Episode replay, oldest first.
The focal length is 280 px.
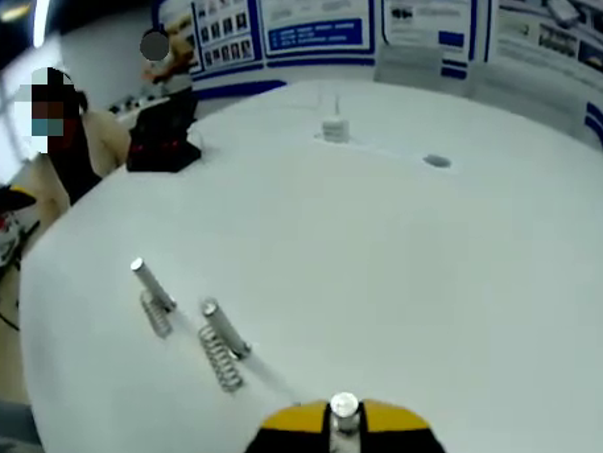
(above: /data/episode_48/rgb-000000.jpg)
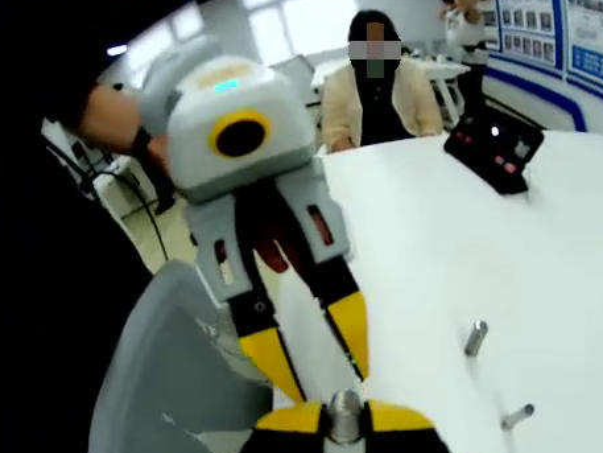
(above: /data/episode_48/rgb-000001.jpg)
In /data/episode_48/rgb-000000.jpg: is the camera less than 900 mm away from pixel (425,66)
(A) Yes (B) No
B
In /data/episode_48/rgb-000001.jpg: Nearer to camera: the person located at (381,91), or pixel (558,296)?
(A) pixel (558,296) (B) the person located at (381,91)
A
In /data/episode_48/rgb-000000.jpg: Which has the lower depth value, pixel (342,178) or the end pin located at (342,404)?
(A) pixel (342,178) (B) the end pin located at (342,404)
B
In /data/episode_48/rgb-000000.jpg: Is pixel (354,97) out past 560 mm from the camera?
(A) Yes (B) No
A
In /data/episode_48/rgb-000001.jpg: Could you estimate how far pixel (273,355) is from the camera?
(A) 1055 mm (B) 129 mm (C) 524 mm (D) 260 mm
B
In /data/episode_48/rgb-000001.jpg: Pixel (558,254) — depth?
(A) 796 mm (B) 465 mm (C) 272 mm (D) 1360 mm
C
